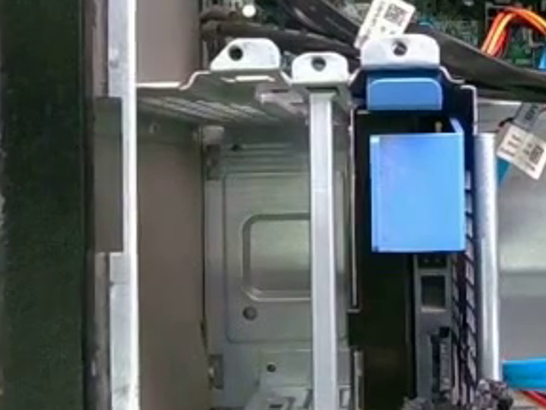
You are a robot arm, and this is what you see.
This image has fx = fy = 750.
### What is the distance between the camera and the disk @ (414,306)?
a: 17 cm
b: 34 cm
a

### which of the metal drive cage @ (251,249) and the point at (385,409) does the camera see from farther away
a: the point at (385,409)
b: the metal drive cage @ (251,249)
b

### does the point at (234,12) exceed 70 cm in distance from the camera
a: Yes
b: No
b

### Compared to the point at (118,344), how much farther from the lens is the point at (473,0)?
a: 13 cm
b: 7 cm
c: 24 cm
a

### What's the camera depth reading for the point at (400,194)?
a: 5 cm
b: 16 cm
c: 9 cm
b

